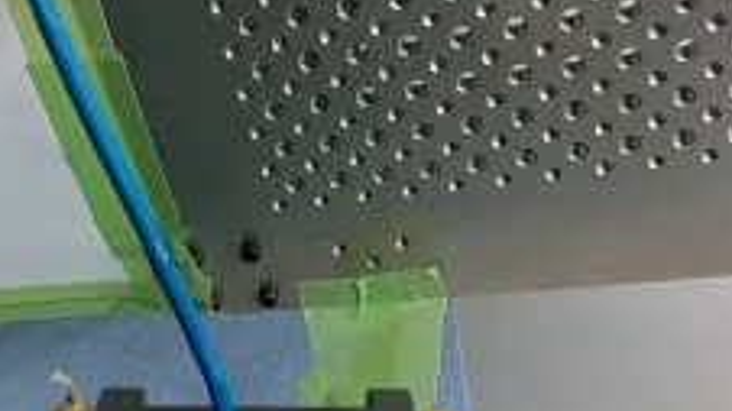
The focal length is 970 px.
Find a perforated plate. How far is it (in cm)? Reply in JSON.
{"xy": [529, 85], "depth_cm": 38.9}
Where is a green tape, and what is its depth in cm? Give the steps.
Position in the image: (374, 315)
Edge pixels: (312, 339), (442, 339)
Size in pixels = 442 - 312 = 130 px
Actual size: about 6.9 cm
Distance = focal length * actual size / size in pixels = 970 * 6.9 / 130 = 51.5 cm
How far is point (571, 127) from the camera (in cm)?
39.9
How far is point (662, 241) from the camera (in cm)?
43.1
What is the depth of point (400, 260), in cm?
46.4
